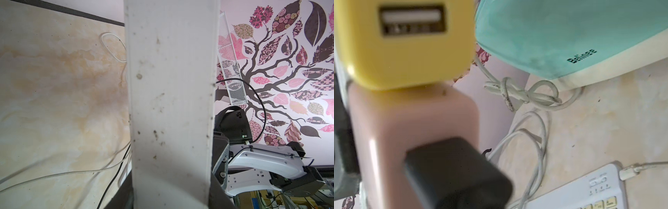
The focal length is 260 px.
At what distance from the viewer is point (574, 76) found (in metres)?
0.391

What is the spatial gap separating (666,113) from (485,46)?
23.2 centimetres

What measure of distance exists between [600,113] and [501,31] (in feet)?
0.546

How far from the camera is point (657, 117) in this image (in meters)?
0.299

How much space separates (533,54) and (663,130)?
0.167m

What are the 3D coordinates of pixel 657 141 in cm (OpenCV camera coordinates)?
(14.8, 3.6, 28.7)

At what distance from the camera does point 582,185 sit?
1.151 feet

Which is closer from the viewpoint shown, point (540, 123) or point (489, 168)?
point (489, 168)

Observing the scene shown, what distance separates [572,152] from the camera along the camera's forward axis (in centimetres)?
40.3

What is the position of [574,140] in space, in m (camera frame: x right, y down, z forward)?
(0.104, 0.052, 0.409)

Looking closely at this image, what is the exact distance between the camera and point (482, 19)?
34.5 cm

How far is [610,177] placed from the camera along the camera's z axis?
0.315 m

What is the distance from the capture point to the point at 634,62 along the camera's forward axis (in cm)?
32.1

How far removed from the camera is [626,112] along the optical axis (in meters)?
0.340

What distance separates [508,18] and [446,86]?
0.268 meters

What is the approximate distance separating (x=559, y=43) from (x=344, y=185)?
28.6cm

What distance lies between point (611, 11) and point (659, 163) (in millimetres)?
139

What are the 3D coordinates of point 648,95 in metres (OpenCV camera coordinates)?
(0.154, -0.006, 0.320)

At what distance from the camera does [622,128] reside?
0.334 meters
